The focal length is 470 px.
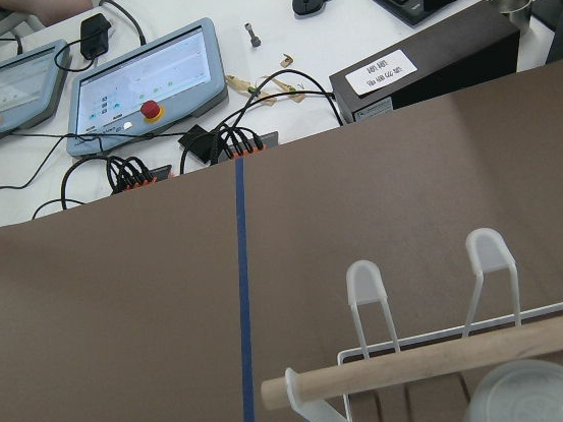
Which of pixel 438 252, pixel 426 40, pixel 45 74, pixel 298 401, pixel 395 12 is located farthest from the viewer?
pixel 45 74

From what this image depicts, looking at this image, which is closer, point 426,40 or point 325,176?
point 325,176

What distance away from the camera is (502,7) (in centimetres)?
62.4

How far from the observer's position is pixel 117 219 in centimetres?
57.3

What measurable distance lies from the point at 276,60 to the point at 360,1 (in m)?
0.177

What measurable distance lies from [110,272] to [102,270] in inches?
0.47

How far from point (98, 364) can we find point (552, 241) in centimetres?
43.9

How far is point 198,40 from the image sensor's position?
33.30 inches

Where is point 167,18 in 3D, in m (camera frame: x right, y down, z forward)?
(-0.233, -0.394, 0.976)

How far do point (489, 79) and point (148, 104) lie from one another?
50.4 cm

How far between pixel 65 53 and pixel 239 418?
2.931ft

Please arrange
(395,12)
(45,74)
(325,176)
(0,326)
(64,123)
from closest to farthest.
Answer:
(325,176) < (0,326) < (395,12) < (64,123) < (45,74)

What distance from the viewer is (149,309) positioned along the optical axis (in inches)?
19.22

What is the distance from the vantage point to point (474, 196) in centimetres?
43.4

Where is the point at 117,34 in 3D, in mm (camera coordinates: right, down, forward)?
(-347, -376, 1011)

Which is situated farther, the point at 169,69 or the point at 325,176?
the point at 169,69

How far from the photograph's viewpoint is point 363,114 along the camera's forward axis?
0.595 m

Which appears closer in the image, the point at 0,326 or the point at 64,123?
the point at 0,326

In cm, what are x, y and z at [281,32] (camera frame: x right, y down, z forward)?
(0.0, -31.3, 83.0)

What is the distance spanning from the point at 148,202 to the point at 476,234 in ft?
1.366

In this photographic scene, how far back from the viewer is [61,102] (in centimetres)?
94.4

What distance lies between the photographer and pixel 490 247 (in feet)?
0.799

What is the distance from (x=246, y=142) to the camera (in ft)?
2.133
